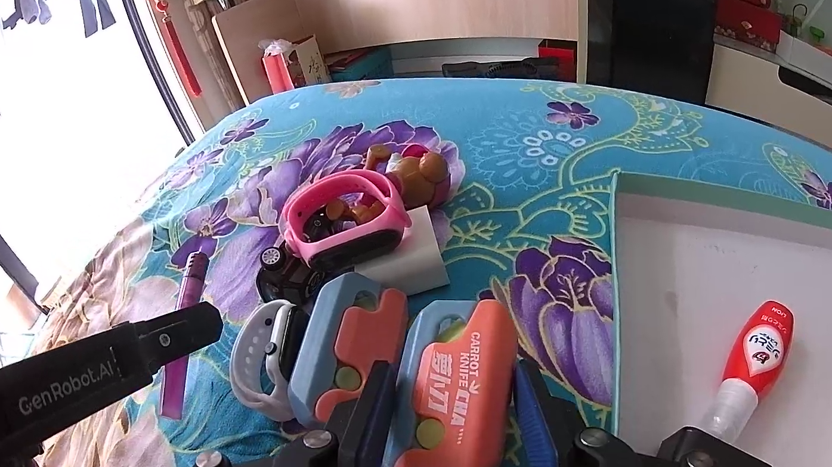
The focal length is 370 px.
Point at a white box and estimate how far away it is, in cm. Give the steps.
Location: (414, 254)
Edges: (355, 269), (437, 244)
Size in pixels = √((437 − 355)² + (269 − 244)²) = 86 px
Physical size ≈ 4.0 cm
Distance from the camera = focal length × physical size ÷ size in pixels = 370 × 4.0 ÷ 86 = 17.2 cm
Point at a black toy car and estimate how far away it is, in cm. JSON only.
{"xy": [285, 272], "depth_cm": 17.2}
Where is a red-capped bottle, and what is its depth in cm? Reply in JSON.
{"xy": [754, 361], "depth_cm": 10.8}
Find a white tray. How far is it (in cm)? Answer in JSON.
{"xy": [691, 284], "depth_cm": 15.9}
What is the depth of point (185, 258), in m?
0.235
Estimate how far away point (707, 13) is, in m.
0.660
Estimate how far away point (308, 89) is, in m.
0.414
